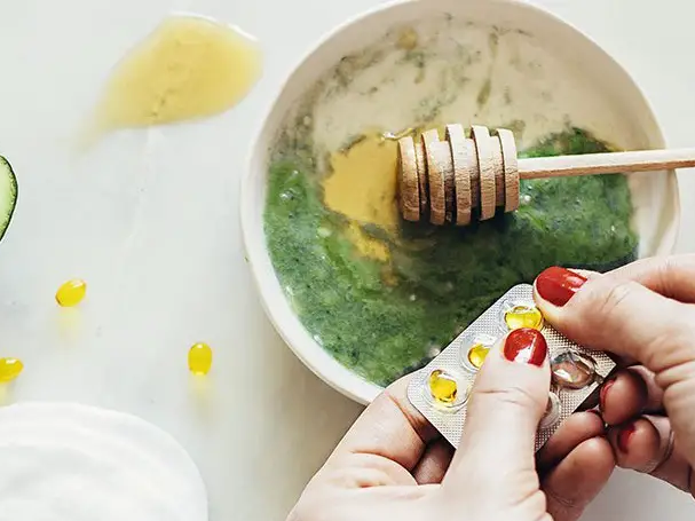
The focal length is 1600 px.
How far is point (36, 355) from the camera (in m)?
0.478
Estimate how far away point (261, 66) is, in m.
0.486
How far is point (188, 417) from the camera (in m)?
0.476
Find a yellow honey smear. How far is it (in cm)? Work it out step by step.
Location: (180, 75)
Edges: (96, 109), (257, 44)
Apparent size = sqrt((257 - 96)**2 + (109 - 44)**2) = 174 px
True size ~ 5.2 cm
Distance = focal length * true size / apparent size = 1600 * 5.2 / 174 = 47.8 cm
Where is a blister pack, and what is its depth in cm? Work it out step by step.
Location: (480, 341)
Edges: (409, 385), (606, 355)
Apparent size = sqrt((606 - 409)**2 + (385 - 355)**2) = 199 px
True size ~ 5.2 cm
Distance = focal length * true size / apparent size = 1600 * 5.2 / 199 = 41.8 cm
